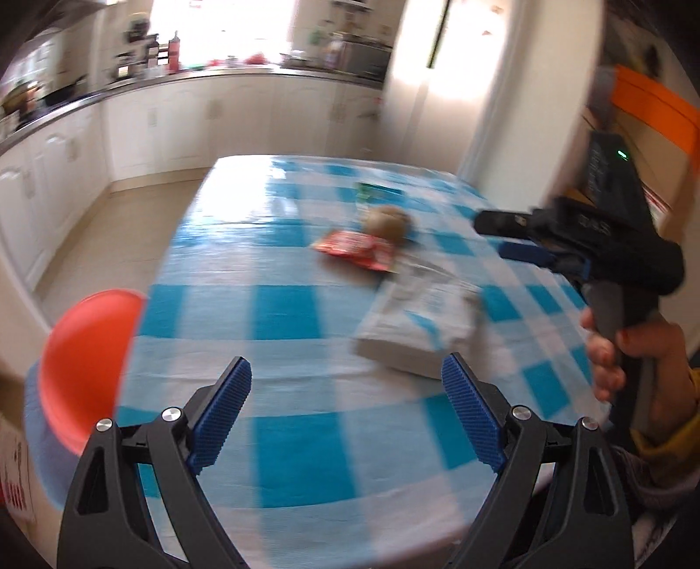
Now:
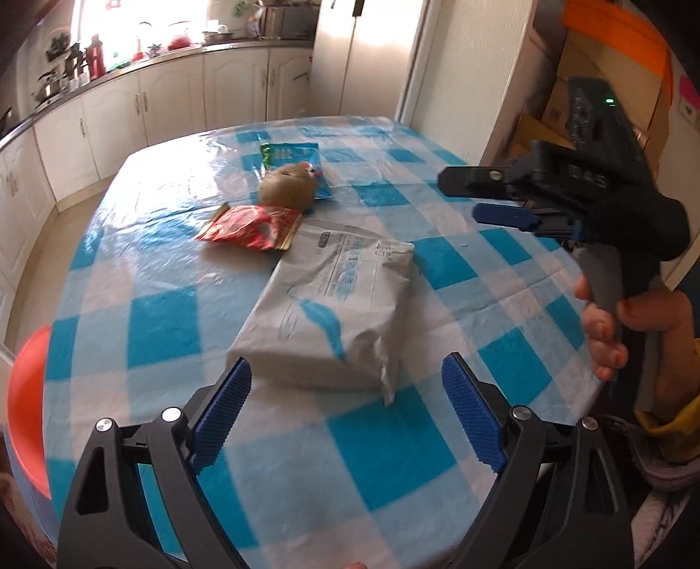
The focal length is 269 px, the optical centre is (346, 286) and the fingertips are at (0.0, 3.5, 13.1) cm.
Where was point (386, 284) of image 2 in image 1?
[466, 311]
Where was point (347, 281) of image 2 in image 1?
[439, 304]
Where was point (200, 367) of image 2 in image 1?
[323, 348]
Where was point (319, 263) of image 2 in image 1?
[415, 288]
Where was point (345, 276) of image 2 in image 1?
[437, 301]
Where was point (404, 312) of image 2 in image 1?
[477, 333]
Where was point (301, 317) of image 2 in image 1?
[411, 322]
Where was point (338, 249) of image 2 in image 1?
[428, 280]
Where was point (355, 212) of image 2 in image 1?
[435, 255]
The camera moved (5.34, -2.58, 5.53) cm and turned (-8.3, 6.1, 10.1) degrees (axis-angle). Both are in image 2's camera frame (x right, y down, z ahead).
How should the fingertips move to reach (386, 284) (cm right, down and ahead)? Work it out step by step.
In image 1: (466, 311)
Lens distortion: too large to triangulate
Depth ≈ 17.5 cm
Right of the camera = (x − centre x) × depth ÷ focal length = (386 − 346) × 17.5 ÷ 269 = 2.6 cm
Down from the camera = (y − centre y) × depth ÷ focal length = (284 − 286) × 17.5 ÷ 269 = -0.1 cm
From the fingertips = (right, down, depth) − fingertips = (2.6, -0.1, 17.5) − (0.0, 3.5, 13.1) = (2.6, -3.6, 4.4) cm
Is that point where the fingertips would close? no
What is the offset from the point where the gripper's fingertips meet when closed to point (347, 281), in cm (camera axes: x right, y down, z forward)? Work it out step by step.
In image 1: (439, 304)
Lens distortion: too large to triangulate
Depth ≈ 17.4 cm
Right of the camera = (x − centre x) × depth ÷ focal length = (347 − 346) × 17.4 ÷ 269 = 0.1 cm
Down from the camera = (y − centre y) × depth ÷ focal length = (281 − 286) × 17.4 ÷ 269 = -0.3 cm
From the fingertips = (right, down, depth) − fingertips = (0.1, -0.3, 17.4) − (0.0, 3.5, 13.1) = (0.1, -3.8, 4.3) cm
Is that point where the fingertips would close? no
